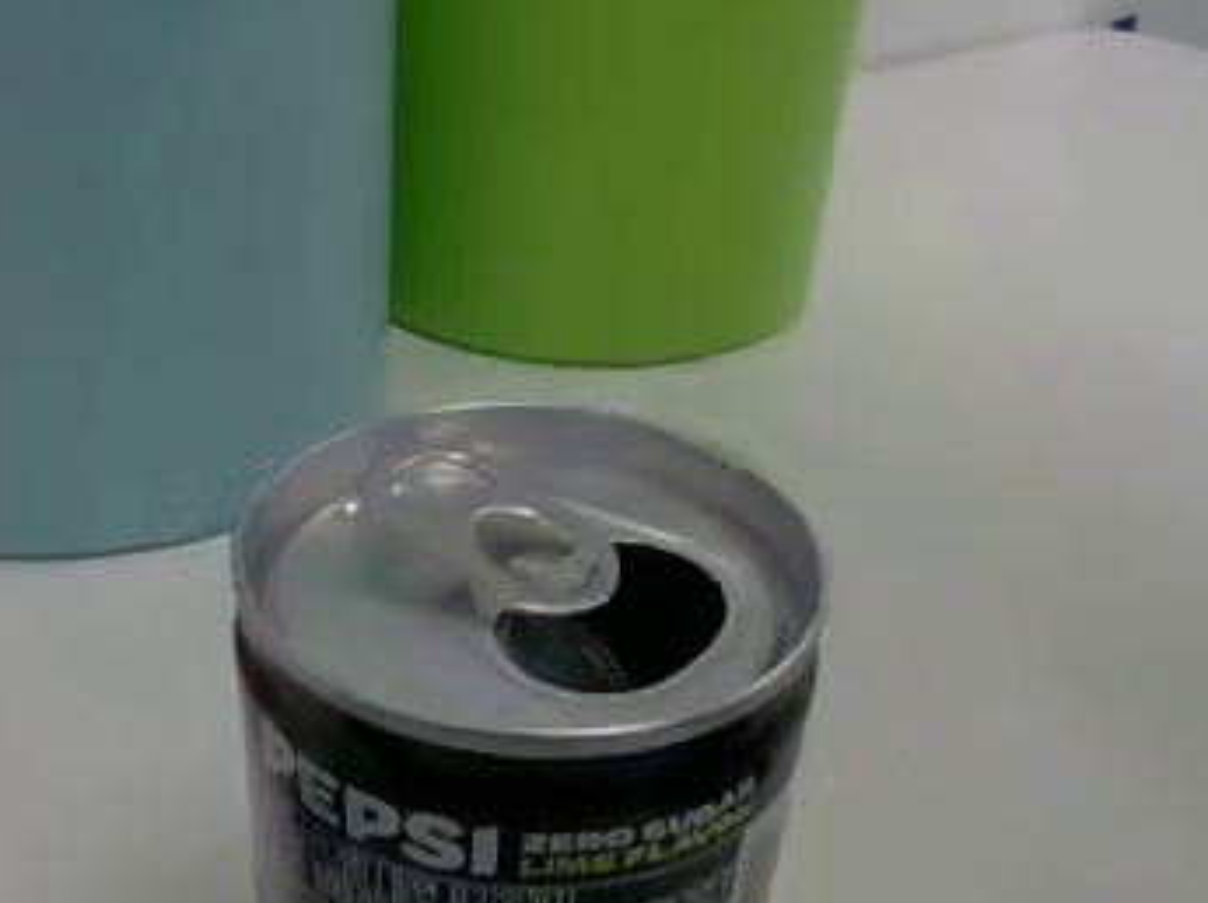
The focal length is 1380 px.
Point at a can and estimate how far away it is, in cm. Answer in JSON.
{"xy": [519, 771], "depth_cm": 10.4}
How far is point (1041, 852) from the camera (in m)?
0.238
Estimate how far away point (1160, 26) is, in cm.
83.3
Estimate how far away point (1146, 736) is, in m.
0.266
